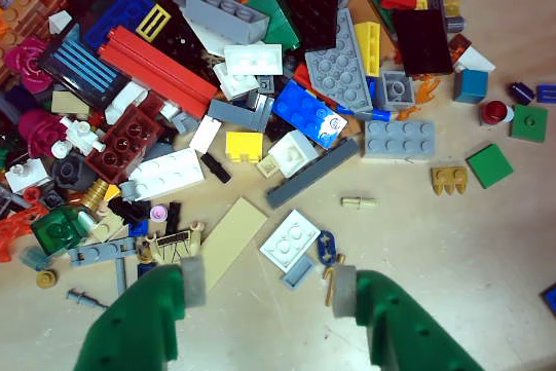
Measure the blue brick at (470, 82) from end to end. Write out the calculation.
Real size ≈ 2.2 cm
Opposite edges: (469, 102), (472, 70)
Size in pixels = √((472 - 469)² + (102 - 70)²) = 32 px
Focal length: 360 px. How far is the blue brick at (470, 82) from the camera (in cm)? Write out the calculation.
Depth = focal length · real size / size in pixels = 360 · 2.2 / 32 = 24.8 cm
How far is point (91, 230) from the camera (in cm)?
24.0
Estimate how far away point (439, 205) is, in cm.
25.4
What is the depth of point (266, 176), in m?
0.246
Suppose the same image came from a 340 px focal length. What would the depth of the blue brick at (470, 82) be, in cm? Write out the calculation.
Depth = focal length · real size / size in pixels = 340 · 2.2 / 32 = 23.4 cm
